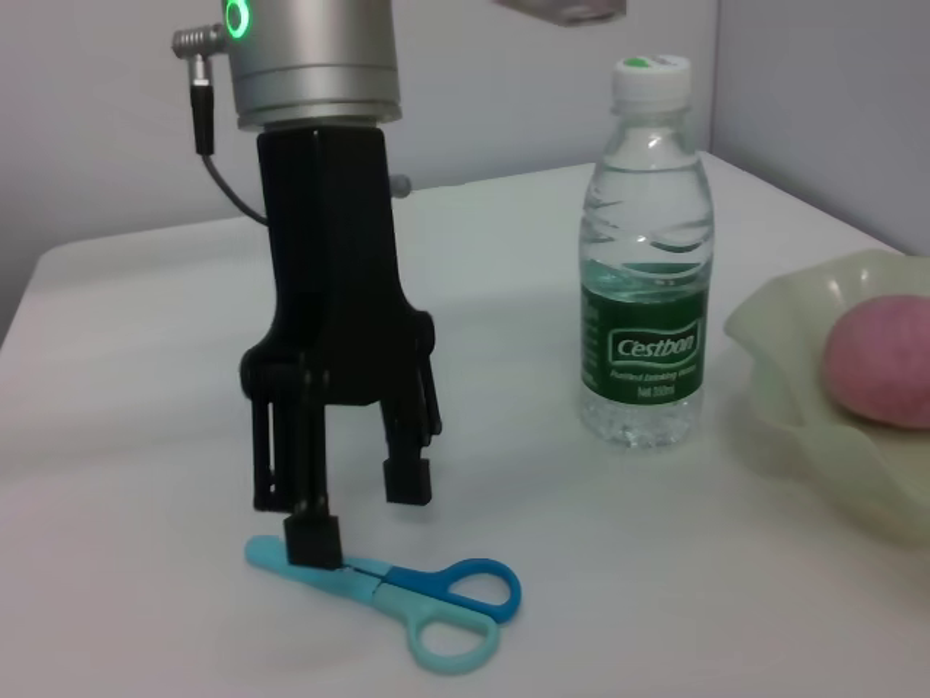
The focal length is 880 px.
If you packed items into a bag while scanning the picture left to right, would the bottle @ (647, 224) go in after the scissors?
[1] yes [2] no

[1]

To guide a person at the camera from the bottle @ (647, 224) to the scissors, do I say go left or right?
[1] left [2] right

[1]

If the bottle @ (647, 224) were used as a stand-in for the size of the white cap @ (650, 83), would that underestimate or overestimate the size of the white cap @ (650, 83)?
[1] underestimate [2] overestimate

[2]

Where should a robot be, right or left of the fruit plate @ (869, 466), to pull it away from the side edge of the picture it's nearest?
[1] right [2] left

[2]

If a gripper carried one of them right in front of its camera, which would leave less of the scene visible, the bottle @ (647, 224) or the white cap @ (650, 83)?
[1] the bottle [2] the white cap

[1]

